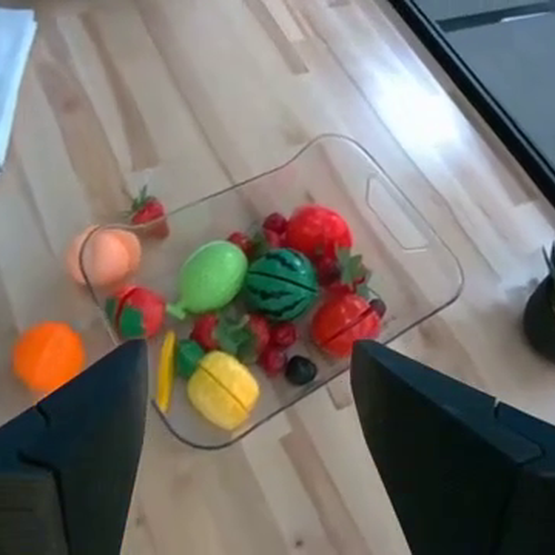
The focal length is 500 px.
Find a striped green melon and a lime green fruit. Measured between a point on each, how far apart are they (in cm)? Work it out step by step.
Striped green melon: pixel (281, 290), depth ≈ 40.3 cm
Lime green fruit: pixel (215, 267), depth ≈ 41.4 cm
Gap across the image ≈ 5.6 cm
Depth gap = 41.4 - 40.3 = 1.1 cm
Straight-line distance = sqrt(gap across the image^2 + depth gap^2) = sqrt(5.6^2 + 1.1^2) = 5.7 cm
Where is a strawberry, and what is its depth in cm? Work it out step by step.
Pixel: (147, 213)
Edge pixels: (135, 199), (165, 236)
Size in pixels = sqrt((165 - 135)^2 + (236 - 199)^2) = 48 px
Actual size ≈ 4.3 cm
Depth = focal length * actual size / size in pixels = 500 * 4.3 / 48 = 44.8 cm
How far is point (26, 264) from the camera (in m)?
0.437
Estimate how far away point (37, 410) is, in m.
0.072
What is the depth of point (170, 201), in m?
0.490
